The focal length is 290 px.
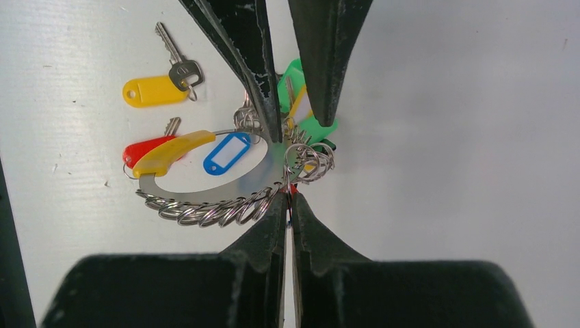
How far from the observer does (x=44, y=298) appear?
253mm

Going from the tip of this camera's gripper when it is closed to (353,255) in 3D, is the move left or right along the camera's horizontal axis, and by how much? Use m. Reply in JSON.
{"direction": "right", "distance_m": 0.018}

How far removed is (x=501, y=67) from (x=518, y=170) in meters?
0.124

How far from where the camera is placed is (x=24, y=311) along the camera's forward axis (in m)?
0.262

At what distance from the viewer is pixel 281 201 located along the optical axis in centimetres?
13.3

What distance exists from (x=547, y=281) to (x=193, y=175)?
486mm

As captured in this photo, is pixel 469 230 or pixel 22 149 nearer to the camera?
pixel 22 149

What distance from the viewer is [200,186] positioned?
26.0 cm

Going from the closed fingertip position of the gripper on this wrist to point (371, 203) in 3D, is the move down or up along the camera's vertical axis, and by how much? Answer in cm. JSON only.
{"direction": "down", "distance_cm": 2.4}

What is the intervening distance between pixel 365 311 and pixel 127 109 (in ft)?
0.828

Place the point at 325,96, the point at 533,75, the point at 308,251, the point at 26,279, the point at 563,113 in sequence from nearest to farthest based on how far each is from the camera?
the point at 308,251 < the point at 325,96 < the point at 26,279 < the point at 533,75 < the point at 563,113

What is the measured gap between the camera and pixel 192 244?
27.2 cm

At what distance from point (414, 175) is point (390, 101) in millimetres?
85

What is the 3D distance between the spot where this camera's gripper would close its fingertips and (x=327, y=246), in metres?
0.067

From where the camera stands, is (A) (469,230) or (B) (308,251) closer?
(B) (308,251)

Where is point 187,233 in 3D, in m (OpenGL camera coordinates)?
(-0.096, -0.063, -0.268)

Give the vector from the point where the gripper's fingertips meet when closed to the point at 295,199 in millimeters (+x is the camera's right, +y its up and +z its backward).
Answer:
(3, 1, 16)

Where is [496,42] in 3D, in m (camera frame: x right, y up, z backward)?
(0.206, 0.123, -0.295)

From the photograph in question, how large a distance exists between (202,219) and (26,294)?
252 millimetres

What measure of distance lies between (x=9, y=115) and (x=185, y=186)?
0.440ft

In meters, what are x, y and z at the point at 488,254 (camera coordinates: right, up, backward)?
(0.244, -0.113, -0.364)

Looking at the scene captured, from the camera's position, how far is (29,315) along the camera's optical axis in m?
0.261

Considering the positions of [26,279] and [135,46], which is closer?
[135,46]

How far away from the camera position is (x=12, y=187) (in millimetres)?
227

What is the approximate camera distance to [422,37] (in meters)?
0.275

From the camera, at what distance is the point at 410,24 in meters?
0.269

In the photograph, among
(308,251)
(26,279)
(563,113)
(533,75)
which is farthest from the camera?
(563,113)
